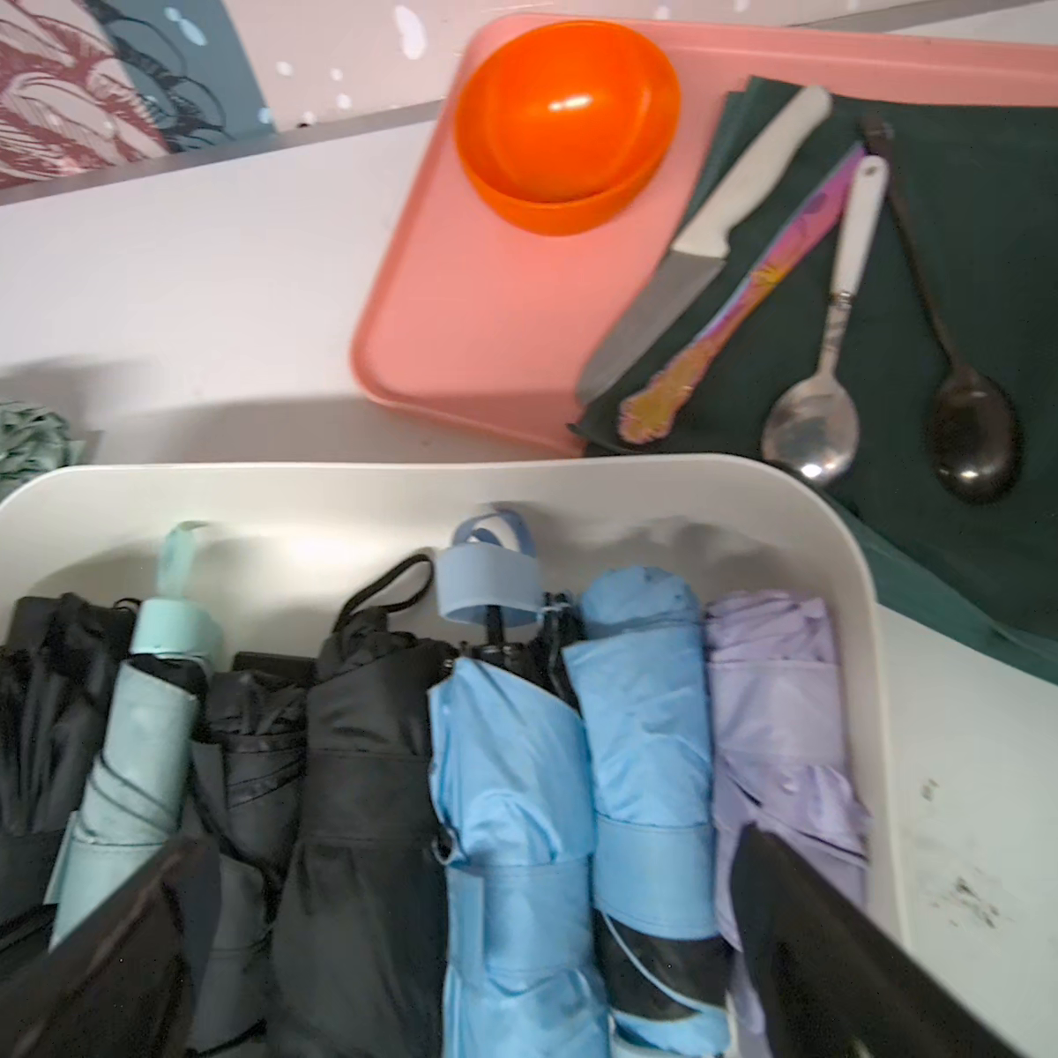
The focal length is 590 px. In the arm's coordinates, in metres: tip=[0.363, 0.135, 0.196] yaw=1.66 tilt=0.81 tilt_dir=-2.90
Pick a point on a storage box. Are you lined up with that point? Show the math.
Storage box: pixel (352, 494)
Going straight down, the gripper lands at: (526, 799)
Offset right in the picture ≈ -0.075 m
Offset up in the picture ≈ 0.115 m
Picture right, in the arm's axes = (cos(yaw), sin(yaw)) = (cos(1.66), sin(1.66)) = (-0.089, 0.996)
Picture up, in the arm's axes = (-sin(yaw), cos(yaw)) = (-0.996, -0.089)
Move = offset right × picture right + offset up × picture up = -0.075 × (-0.089, 0.996) + 0.115 × (-0.996, -0.089) = (-0.108, -0.085) m
Goal = tip + move = (0.363, 0.135) + (-0.108, -0.085) = (0.255, 0.050) m
Length of the move = √((-0.108)² + (-0.085)²) = 0.137 m
Lined up (within 0.02 m)? 0.137 ≥ 0.02, so no
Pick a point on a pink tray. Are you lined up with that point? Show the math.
Pink tray: pixel (444, 301)
Going straight down, the gripper lands at: (526, 799)
Offset right in the picture ≈ -0.044 m
Offset up in the picture ≈ 0.244 m
Picture right, in the arm's axes = (cos(yaw), sin(yaw)) = (cos(1.66), sin(1.66)) = (-0.089, 0.996)
Picture up, in the arm's axes = (-sin(yaw), cos(yaw)) = (-0.996, -0.089)
Move = offset right × picture right + offset up × picture up = -0.044 × (-0.089, 0.996) + 0.244 × (-0.996, -0.089) = (-0.239, -0.066) m
Goal = tip + move = (0.363, 0.135) + (-0.239, -0.066) = (0.124, 0.069) m
Length of the move = √((-0.239)² + (-0.066)²) = 0.248 m
Lined up (within 0.02 m)? 0.248 ≥ 0.02, so no
